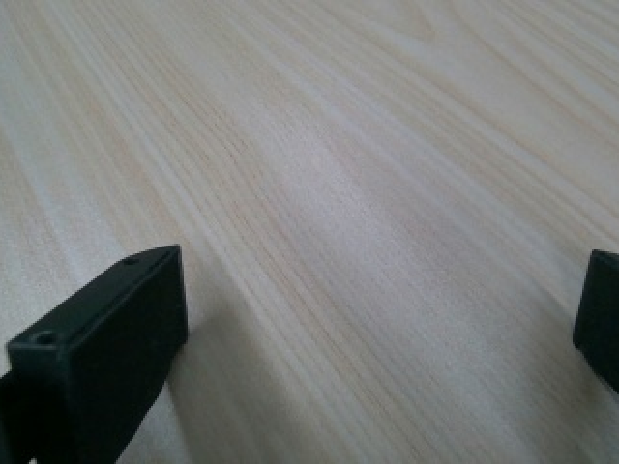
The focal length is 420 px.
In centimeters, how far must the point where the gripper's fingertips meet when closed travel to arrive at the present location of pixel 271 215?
2.9

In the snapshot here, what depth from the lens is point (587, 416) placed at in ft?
0.281

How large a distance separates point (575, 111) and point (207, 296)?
121 mm

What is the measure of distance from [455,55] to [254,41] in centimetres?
6.9

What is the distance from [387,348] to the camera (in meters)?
0.096

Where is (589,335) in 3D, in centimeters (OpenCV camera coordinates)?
(5.6, 2.1, 8.0)

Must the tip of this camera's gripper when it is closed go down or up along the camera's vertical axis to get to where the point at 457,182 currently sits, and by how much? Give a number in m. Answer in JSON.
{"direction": "up", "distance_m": 0.020}

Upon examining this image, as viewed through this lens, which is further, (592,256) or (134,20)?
(134,20)

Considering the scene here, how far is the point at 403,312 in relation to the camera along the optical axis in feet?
0.326

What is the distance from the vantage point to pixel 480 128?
0.123m

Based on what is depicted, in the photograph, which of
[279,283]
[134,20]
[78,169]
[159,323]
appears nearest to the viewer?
[159,323]

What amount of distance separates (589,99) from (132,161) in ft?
0.462

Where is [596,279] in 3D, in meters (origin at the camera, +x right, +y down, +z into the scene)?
(0.055, 0.009, 0.077)

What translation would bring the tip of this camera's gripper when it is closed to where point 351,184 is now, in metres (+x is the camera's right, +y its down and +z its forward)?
(-0.005, -0.020, 0.005)

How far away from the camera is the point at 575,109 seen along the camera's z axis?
0.407ft

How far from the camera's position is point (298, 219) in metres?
0.113

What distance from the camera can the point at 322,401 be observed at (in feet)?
0.300

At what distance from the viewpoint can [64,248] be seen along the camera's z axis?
0.114 metres

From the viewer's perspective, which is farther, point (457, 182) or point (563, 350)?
point (457, 182)

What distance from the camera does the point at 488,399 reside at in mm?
89

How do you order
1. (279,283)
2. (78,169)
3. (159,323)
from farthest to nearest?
(78,169) → (279,283) → (159,323)

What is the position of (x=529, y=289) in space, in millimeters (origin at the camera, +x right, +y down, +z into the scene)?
(54, 14, 99)

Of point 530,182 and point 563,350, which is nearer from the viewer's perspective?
point 563,350

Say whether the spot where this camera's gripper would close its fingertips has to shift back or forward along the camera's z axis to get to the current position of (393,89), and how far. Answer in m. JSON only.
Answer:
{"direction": "forward", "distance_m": 0.021}

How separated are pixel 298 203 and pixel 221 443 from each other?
0.197ft

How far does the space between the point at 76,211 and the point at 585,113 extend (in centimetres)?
15.2

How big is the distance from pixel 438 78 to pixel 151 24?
104 mm
